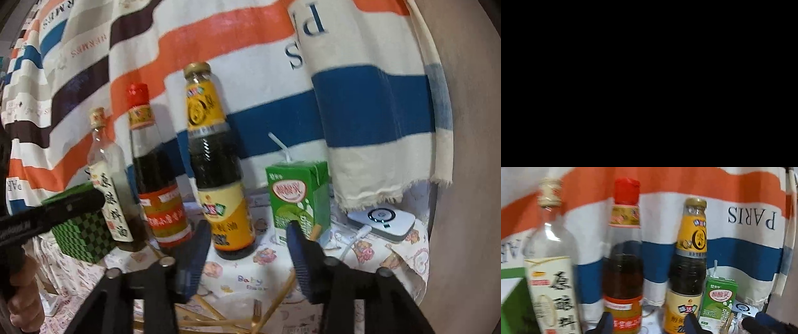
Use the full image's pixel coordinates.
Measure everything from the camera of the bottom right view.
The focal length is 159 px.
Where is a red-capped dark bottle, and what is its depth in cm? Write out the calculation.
Location: (624, 283)
Edge pixels: (602, 263), (642, 264)
Size in the image = sqrt((642 - 602)^2 + (264 - 263)^2) = 40 px
Real size: about 5.4 cm
Distance from the camera = focal length * real size / size in the image = 159 * 5.4 / 40 = 21.5 cm
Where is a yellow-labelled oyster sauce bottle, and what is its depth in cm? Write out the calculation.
Location: (687, 283)
Edge pixels: (669, 267), (706, 273)
Size in the image = sqrt((706 - 669)^2 + (273 - 267)^2) = 37 px
Real size: about 5.9 cm
Distance from the camera = focal length * real size / size in the image = 159 * 5.9 / 37 = 25.4 cm
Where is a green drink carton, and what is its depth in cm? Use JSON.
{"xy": [719, 303], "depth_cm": 29.3}
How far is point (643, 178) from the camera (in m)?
0.21
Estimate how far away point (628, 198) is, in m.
0.18
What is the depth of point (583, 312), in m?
0.24
